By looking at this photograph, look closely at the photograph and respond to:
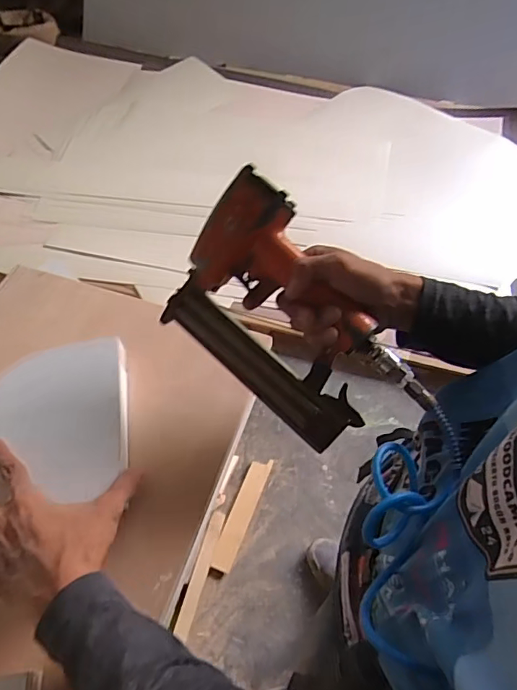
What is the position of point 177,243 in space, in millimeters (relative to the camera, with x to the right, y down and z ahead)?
(-288, -366, 1752)

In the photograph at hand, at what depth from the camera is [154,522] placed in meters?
0.476

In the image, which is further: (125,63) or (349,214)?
(125,63)

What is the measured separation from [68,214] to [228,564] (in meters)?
1.358

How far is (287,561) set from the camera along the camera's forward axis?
1338 mm

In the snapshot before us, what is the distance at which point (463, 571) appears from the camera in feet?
1.181

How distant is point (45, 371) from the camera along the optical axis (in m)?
0.524

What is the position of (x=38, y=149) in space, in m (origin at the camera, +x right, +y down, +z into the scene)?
(-0.923, -0.826, 2.051)

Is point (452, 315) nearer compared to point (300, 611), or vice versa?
point (452, 315)

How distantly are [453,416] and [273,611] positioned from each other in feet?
3.314

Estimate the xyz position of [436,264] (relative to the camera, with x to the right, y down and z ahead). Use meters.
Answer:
(0.651, -0.295, 1.747)

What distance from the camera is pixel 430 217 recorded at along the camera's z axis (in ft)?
5.841

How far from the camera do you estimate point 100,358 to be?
1.790ft

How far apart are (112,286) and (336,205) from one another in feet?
2.830

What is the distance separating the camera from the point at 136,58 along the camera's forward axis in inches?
90.75

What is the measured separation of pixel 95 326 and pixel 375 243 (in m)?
1.385

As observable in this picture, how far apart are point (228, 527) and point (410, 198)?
4.293ft

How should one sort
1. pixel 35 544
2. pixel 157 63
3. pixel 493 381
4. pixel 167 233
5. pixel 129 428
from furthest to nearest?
pixel 157 63
pixel 167 233
pixel 129 428
pixel 493 381
pixel 35 544

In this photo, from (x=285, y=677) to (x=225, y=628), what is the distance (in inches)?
6.90

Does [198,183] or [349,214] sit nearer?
[349,214]

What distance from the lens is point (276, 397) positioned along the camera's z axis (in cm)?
47.0

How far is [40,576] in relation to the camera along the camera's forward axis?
382 millimetres

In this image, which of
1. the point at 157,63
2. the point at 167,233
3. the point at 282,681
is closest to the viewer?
the point at 282,681
